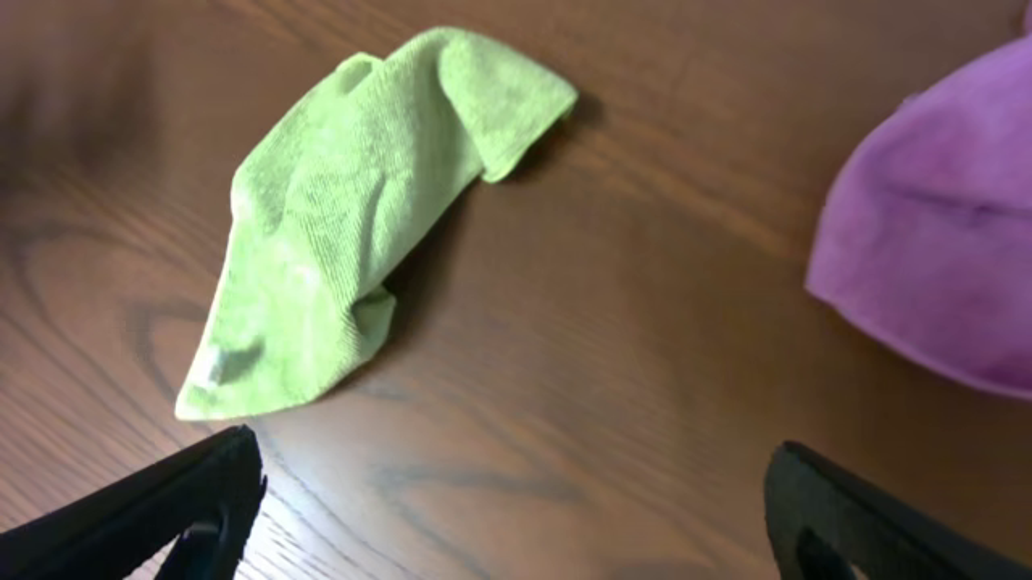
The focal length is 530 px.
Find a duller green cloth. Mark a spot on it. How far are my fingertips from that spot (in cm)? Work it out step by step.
Where the fingertips would meet: pixel (510, 479), depth ~ 9.5 cm
Duller green cloth: pixel (421, 120), depth ~ 29.2 cm
Forward = object depth - fingertip depth = 29.2 - 9.5 = 19.7 cm
Right of the fingertips ~ -5.0 cm
Down from the fingertips ~ -12.9 cm
Distance = sqrt(forward**2 + right**2 + down**2) = sqrt(19.7**2 + (-5.0)**2 + (-12.9)**2) = 24.1 cm
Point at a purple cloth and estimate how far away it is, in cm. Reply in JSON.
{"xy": [923, 252], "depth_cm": 27.3}
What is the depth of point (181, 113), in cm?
37.3
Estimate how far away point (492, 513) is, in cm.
28.9
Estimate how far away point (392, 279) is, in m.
0.329
